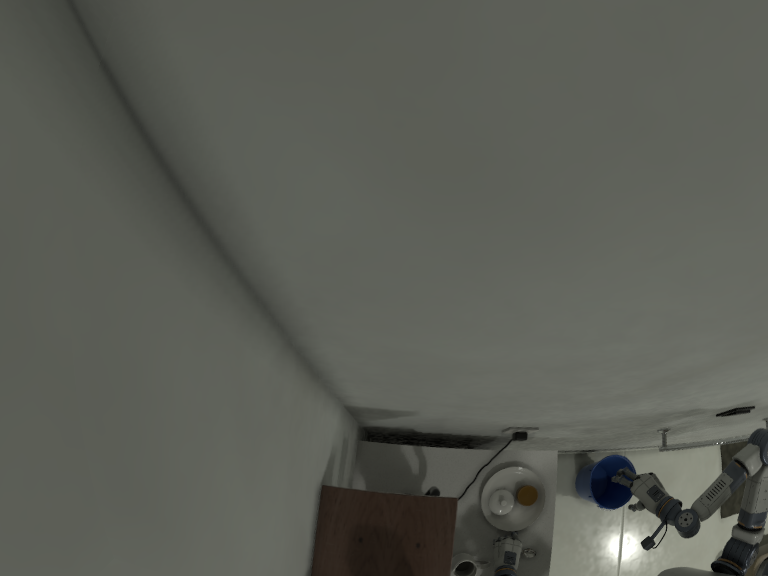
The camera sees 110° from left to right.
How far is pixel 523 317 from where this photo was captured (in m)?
0.315

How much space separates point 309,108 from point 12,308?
138 mm

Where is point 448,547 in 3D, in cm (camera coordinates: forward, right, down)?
(57.8, 11.0, 44.3)

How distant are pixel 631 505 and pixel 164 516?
3.501 ft

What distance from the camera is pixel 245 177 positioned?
19.1cm

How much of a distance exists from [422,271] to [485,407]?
1.732 ft

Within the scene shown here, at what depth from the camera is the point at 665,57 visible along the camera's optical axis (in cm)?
10.0

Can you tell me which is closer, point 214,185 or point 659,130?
point 659,130

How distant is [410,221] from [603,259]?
0.124 metres

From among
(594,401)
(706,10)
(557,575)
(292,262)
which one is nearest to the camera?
(706,10)

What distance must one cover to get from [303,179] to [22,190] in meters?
0.129

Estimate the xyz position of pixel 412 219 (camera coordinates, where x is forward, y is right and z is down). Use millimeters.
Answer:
(212, 15, -37)

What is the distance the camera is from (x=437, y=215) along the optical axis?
0.677 ft

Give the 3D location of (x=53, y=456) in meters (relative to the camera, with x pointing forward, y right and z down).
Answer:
(0.112, -0.133, 0.068)

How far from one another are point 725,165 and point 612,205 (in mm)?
65

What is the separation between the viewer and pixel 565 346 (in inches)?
14.57

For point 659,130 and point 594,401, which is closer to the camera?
point 659,130

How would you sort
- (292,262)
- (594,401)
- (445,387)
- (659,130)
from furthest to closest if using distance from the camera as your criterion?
(594,401) → (445,387) → (292,262) → (659,130)

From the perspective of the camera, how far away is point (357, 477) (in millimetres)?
1086

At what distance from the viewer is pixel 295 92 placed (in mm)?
142

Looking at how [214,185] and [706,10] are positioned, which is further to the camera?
[214,185]

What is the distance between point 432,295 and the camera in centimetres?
29.5

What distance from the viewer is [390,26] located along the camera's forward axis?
4.44 inches
